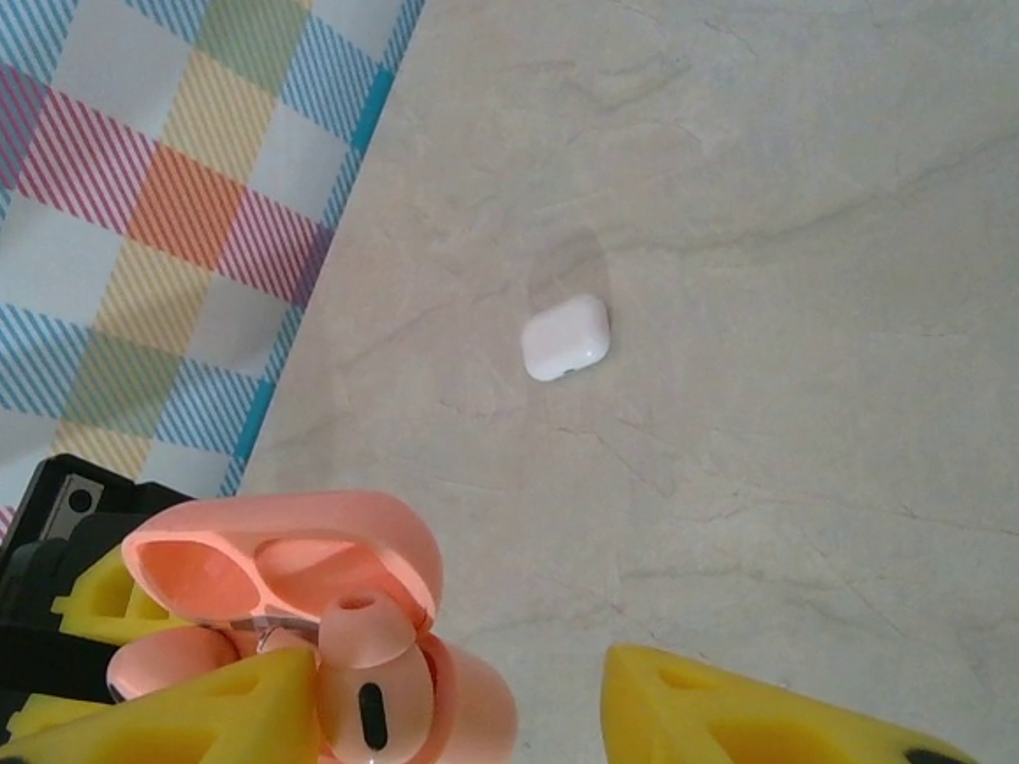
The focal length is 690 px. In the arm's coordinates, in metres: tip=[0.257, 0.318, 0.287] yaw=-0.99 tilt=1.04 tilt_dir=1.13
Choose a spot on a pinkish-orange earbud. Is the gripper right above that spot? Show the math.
Pinkish-orange earbud: at (365, 690)
Where the gripper would land: (903, 678)
Offset right in the picture ~ -0.010 m
Offset up in the picture ~ -0.001 m
Picture right, in the arm's axes = (cos(yaw), sin(yaw)) = (cos(-0.99), sin(-0.99)) = (0.549, -0.836)
Picture up, in the arm's axes = (-sin(yaw), cos(yaw)) = (0.836, 0.549)
Move = offset right * picture right + offset up * picture up = -0.010 * (0.549, -0.836) + (-0.001) * (0.836, 0.549) = (-0.006, 0.008) m
Goal = tip + move = (0.257, 0.318) + (-0.006, 0.008) = (0.251, 0.326) m
Distance to move = sqrt((-0.006)**2 + 0.008**2) = 0.010 m
Lined up (within 0.02 m)? 0.010 < 0.02, so yes
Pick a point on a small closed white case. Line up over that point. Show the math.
Small closed white case: at (567, 337)
Where the gripper would land: (903, 678)
Offset right in the picture ~ -0.133 m
Offset up in the picture ~ 0.197 m
Picture right, in the arm's axes = (cos(yaw), sin(yaw)) = (cos(-0.99), sin(-0.99)) = (0.549, -0.836)
Picture up, in the arm's axes = (-sin(yaw), cos(yaw)) = (0.836, 0.549)
Move = offset right * picture right + offset up * picture up = -0.133 * (0.549, -0.836) + 0.197 * (0.836, 0.549) = (0.092, 0.219) m
Goal = tip + move = (0.257, 0.318) + (0.092, 0.219) = (0.349, 0.537) m
Distance to move = sqrt(0.092**2 + 0.219**2) = 0.238 m
Lined up before the move (within 0.02 m)? 0.238 >= 0.02, so no
